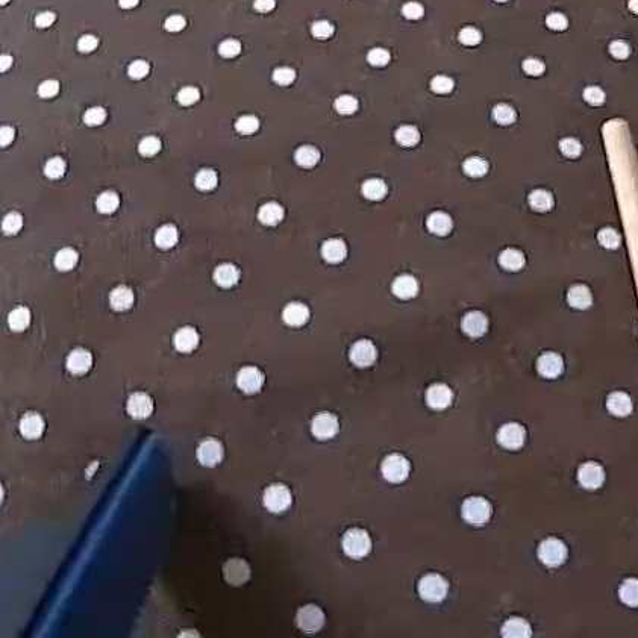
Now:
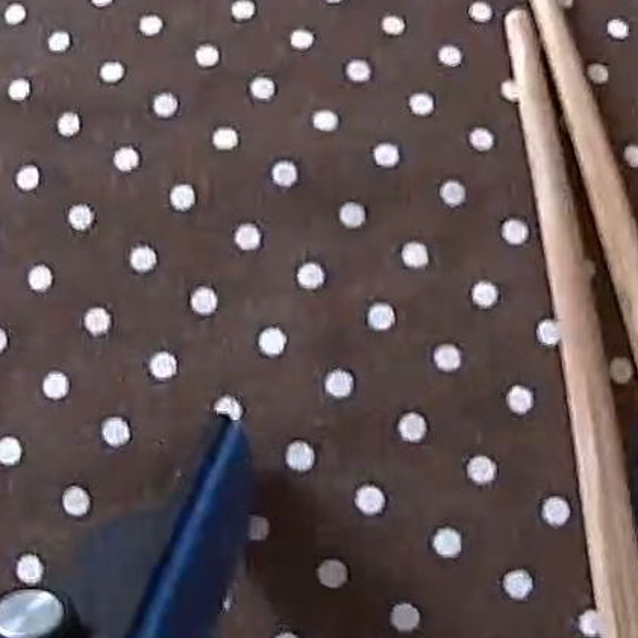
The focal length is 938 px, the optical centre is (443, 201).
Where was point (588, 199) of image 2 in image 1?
moved
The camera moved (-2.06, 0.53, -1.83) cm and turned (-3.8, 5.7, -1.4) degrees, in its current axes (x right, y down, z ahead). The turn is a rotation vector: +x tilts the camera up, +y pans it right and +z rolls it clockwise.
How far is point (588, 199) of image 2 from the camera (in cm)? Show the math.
Same point in image 1: it moved, so can't triangulate
Estimated depth ≈ 16.0 cm
